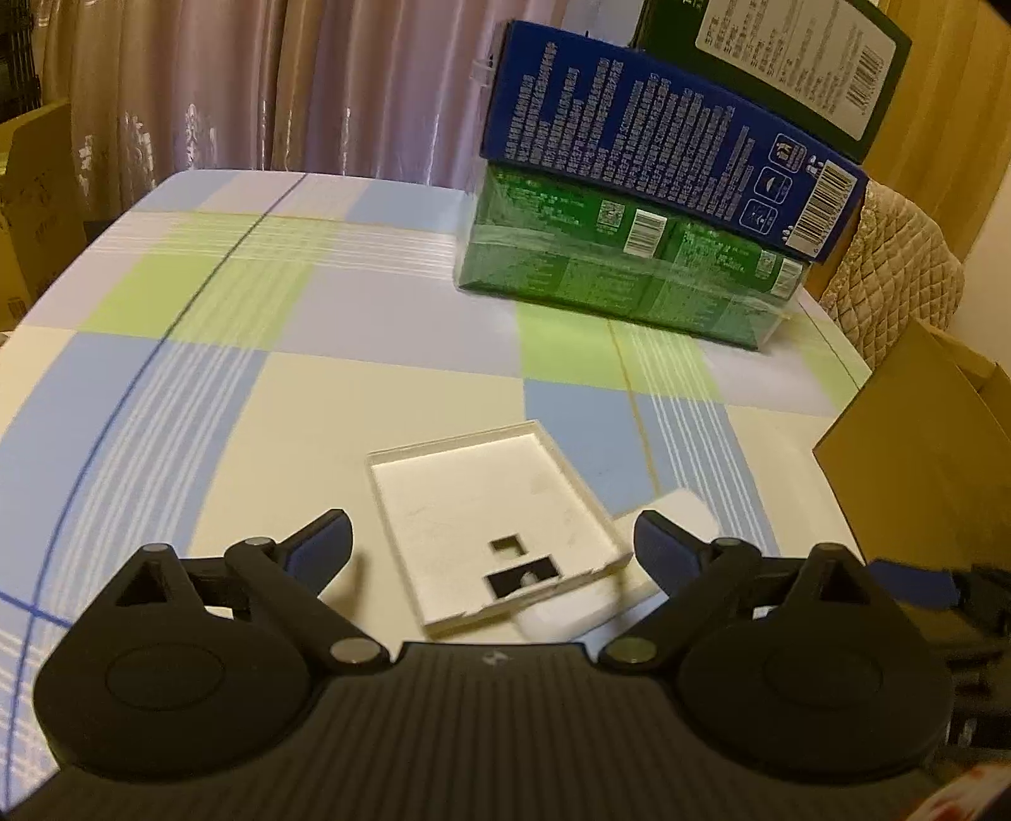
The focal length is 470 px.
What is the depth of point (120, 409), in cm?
18.7
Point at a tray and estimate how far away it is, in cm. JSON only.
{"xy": [487, 525], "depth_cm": 18.9}
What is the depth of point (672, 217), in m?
0.280
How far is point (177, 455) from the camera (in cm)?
18.2
